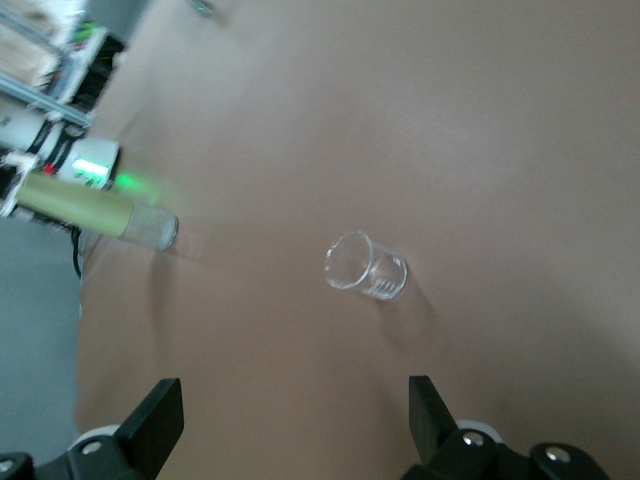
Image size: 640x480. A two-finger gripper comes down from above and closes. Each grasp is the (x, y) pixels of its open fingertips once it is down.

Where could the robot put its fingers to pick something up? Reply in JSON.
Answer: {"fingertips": [[372, 311], [396, 234]]}

